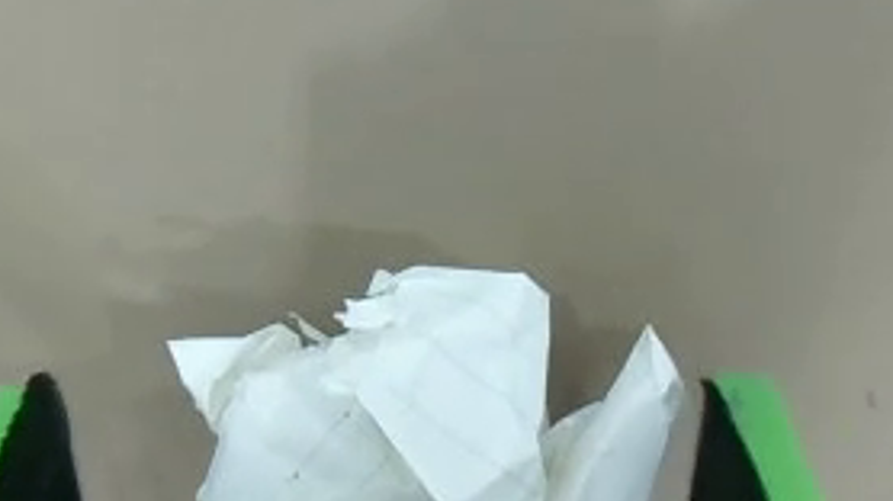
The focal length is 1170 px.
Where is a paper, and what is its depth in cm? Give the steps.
Position in the image: (390, 489)
Edges: (201, 500), (672, 417)
Span in pixels = √((672 - 201)² + (500 - 417)²) = 478 px
True span ≈ 5.9 cm
Depth = focal length × true span / span in pixels = 1170 × 5.9 / 478 = 14.4 cm
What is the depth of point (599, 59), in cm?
14.3
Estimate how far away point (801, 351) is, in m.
0.150
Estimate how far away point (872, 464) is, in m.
0.154
